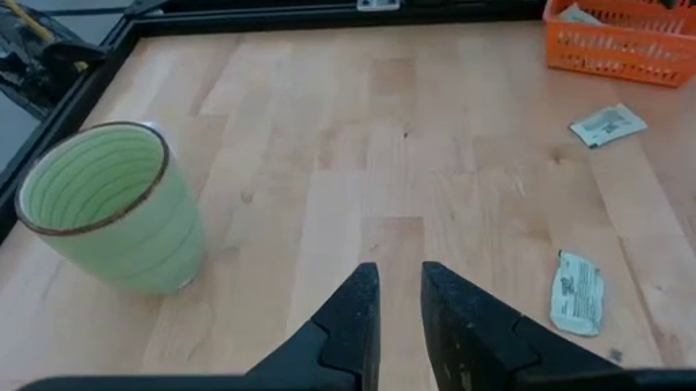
Input: To get the green mug to the orange bin at (654,43), which way does it have to go in the frame: down or up?
Output: Up
Input: gripper needs to avoid the orange bin at (654,43) — move left or right?
Output: Left
Input: Is the green mug to be moved right or left in the image to line up with the gripper, which stays still?
Output: Right
